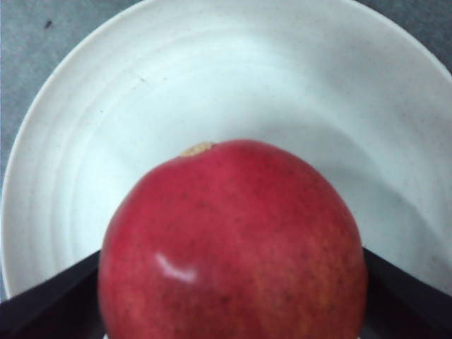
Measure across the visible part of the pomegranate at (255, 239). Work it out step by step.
True size ≈ 6.9 cm
Edge pixels: (104, 239), (359, 239)
Size in the image = 359 − 104 = 255 px
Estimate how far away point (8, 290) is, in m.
0.141
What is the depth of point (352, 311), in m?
0.079
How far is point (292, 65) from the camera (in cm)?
14.3
